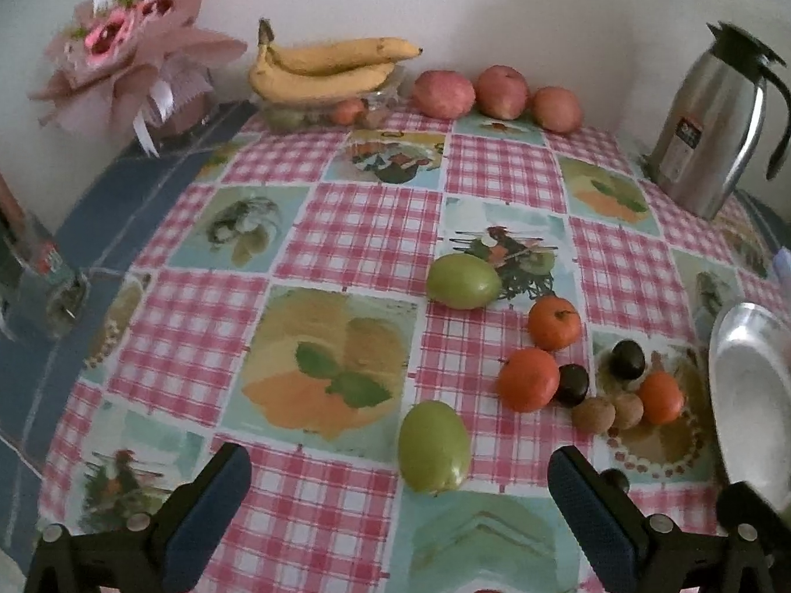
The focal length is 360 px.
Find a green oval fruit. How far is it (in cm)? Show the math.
Pixel: (434, 449)
Edge pixels: (398, 447), (470, 447)
Span in the image = 470 - 398 = 72 px
True span ≈ 3.8 cm
Depth = focal length × true span / span in the image = 360 × 3.8 / 72 = 19.0 cm
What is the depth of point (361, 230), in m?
0.300
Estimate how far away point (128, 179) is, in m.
0.383
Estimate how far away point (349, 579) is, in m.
0.168
